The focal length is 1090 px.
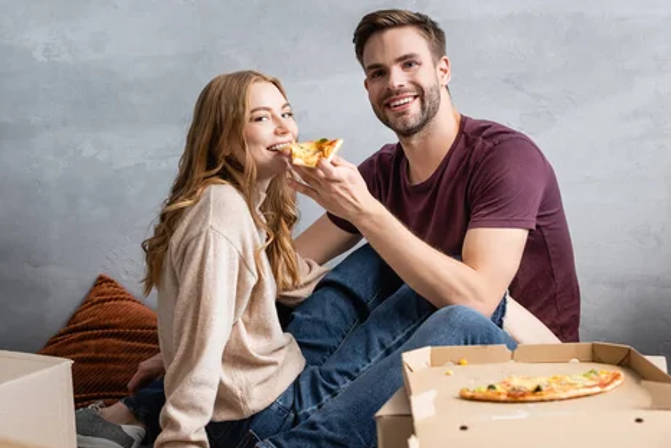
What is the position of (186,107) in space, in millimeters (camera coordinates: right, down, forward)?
(-431, -337, 3156)

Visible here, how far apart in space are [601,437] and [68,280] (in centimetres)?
228

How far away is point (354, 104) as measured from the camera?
10.1 feet

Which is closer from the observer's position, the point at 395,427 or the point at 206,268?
the point at 395,427

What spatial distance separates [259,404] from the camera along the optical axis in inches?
84.3

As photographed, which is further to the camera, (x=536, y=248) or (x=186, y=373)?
(x=536, y=248)

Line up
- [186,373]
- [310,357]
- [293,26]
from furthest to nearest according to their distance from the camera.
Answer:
[293,26] → [310,357] → [186,373]

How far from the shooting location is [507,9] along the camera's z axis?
2.96 m

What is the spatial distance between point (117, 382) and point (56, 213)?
0.67 meters

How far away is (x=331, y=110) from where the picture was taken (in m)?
3.08

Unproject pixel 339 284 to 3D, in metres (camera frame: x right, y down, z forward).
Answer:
(0.01, 0.14, 2.50)

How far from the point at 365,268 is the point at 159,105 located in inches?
38.2

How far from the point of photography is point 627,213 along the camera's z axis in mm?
2997

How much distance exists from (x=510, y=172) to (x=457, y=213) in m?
0.17

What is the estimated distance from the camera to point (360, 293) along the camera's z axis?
2493 mm

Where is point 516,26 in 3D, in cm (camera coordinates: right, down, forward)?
(49, -53, 296)

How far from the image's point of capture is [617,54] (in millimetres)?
2938

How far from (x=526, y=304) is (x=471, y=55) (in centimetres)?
79

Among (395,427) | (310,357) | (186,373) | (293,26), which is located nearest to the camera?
(395,427)

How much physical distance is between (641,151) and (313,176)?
1177 mm

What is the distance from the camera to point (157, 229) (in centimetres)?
220

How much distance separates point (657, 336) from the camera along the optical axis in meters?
3.03
